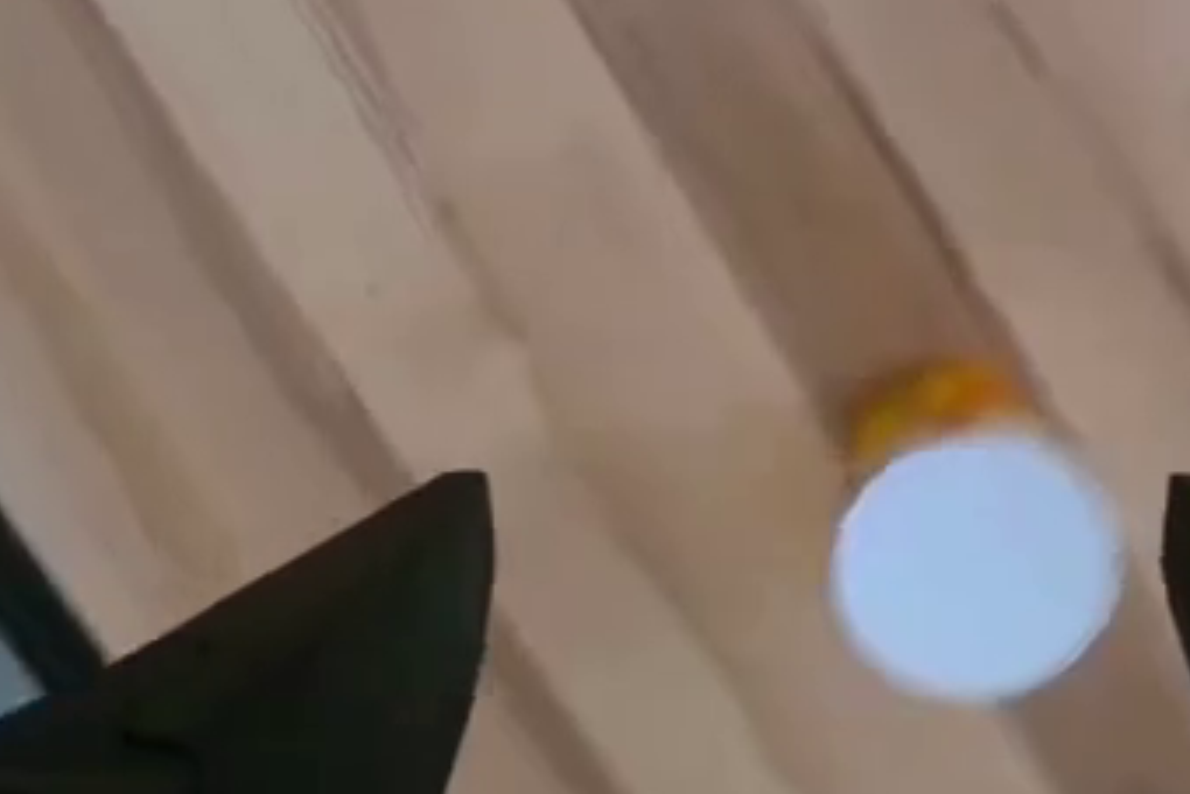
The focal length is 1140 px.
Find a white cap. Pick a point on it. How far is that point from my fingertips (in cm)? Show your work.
Where the fingertips would meet: pixel (849, 514), depth ≈ 10.9 cm
White cap: pixel (978, 547), depth ≈ 18.1 cm
Forward = object depth - fingertip depth = 18.1 - 10.9 = 7.2 cm
Right of the fingertips ≈ 2.8 cm
Down from the fingertips ≈ 1.8 cm
Total distance = √(forward² + right² + down²) = √(7.2² + 2.8² + 1.8²) = 7.9 cm
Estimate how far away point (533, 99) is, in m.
0.241
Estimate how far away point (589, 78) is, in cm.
23.9
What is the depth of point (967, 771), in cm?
26.1
